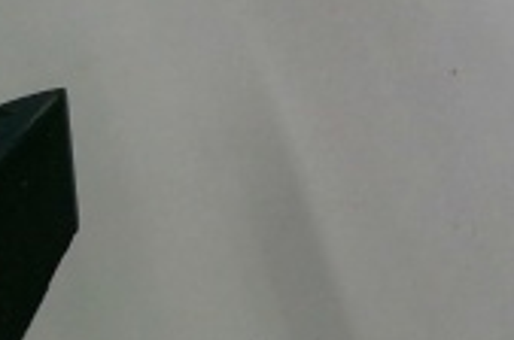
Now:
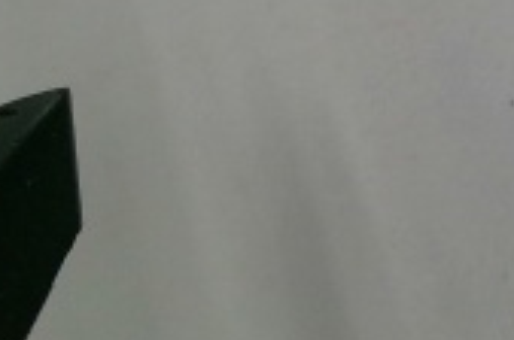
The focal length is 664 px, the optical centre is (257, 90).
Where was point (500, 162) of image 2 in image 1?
[448, 126]
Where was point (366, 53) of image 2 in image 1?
[321, 35]
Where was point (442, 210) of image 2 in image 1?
[399, 173]
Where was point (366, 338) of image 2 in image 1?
[338, 293]
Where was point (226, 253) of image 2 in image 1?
[205, 227]
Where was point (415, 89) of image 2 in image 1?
[367, 65]
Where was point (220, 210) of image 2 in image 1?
[197, 188]
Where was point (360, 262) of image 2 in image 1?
[328, 225]
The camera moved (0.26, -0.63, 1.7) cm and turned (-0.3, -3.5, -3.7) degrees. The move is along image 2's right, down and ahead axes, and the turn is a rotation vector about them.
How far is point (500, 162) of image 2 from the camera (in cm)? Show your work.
In image 1: (448, 126)
Lens distortion: small
With the camera's turn undone = (448, 126) rotated by (0.3, 3.5, 3.7) degrees = (490, 137)
Disparity in y = 137 - 162 = -25 px
Pixels from centre = 137 - 90 = 47 px
Depth = (focal length * move down - pixels from centre * move ahead) / disparity = (664 * (-0.63) - 47 * 1.7) / (-25) = (-418.32 - 79.9) / (-25) = -498.22 / (-25) = 19.9 cm
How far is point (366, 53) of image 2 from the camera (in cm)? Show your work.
In image 1: (321, 35)
Lens distortion: small
With the camera's turn undone = (321, 35) rotated by (0.3, 3.5, 3.7) degrees = (366, 37)
Disparity in y = 37 - 53 = -16 px
Pixels from centre = 37 - 90 = -53 px
Depth = (focal length * move down - pixels from centre * move ahead) / disparity = (664 * (-0.63) - (-53) * 1.7) / (-16) = (-418.32 - (-90.1)) / (-16) = -328.22 / (-16) = 20.5 cm
